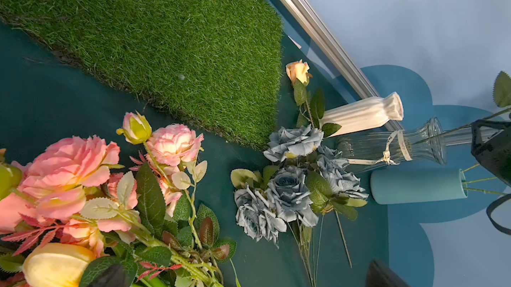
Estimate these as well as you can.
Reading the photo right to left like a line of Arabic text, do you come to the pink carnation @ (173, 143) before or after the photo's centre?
after
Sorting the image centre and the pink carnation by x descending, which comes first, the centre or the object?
the centre
